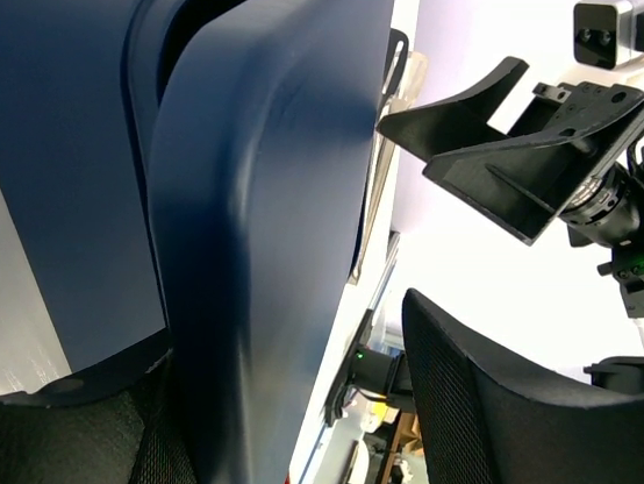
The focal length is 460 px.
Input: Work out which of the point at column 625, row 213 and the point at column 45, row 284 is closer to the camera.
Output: the point at column 45, row 284
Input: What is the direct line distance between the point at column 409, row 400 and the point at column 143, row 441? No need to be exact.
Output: around 25in
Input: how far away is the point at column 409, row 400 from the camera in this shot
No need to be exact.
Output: around 26in
